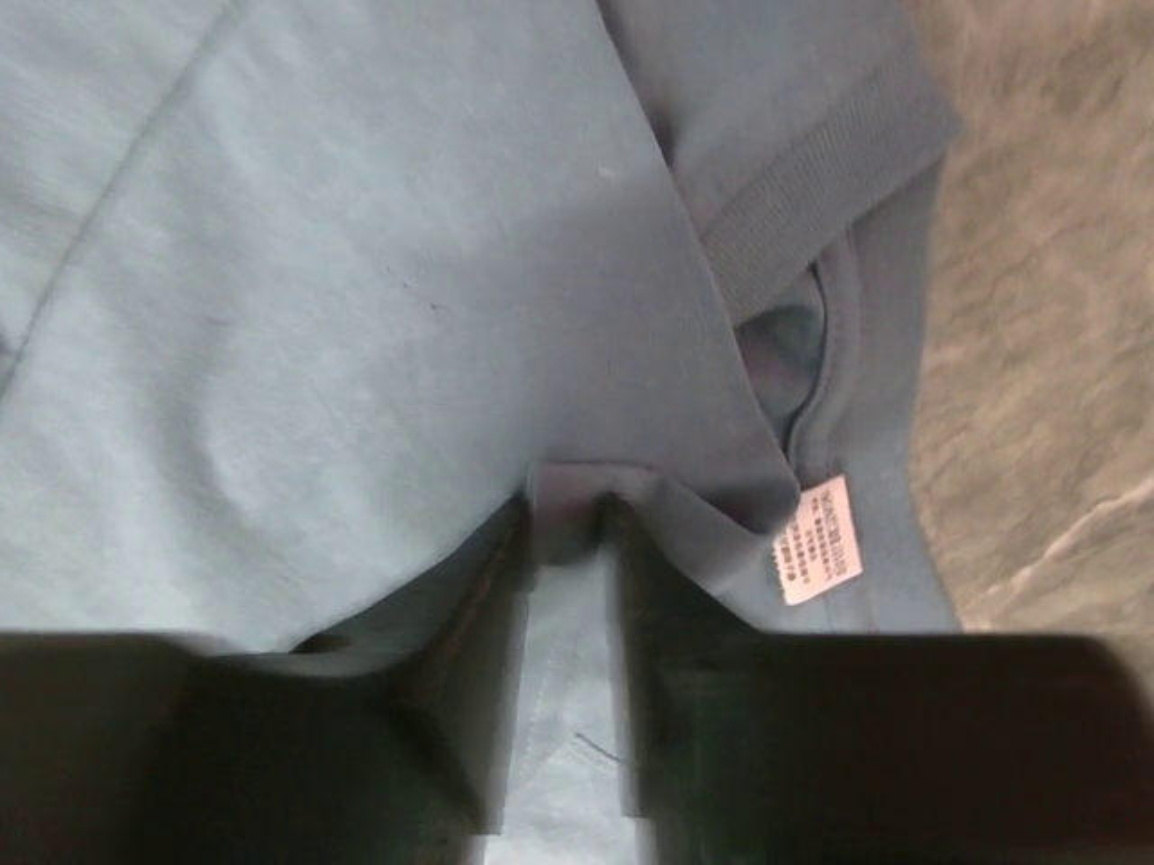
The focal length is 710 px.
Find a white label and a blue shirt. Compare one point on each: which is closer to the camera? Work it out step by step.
White label: at (817, 541), depth ≈ 15.9 cm
Blue shirt: at (361, 271), depth ≈ 12.7 cm
Comparison: 12.7 < 15.9
Closer: blue shirt
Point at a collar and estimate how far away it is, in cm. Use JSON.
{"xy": [812, 161], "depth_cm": 12.3}
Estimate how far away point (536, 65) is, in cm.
11.5
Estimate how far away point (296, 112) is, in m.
0.119
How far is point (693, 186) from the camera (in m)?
0.123
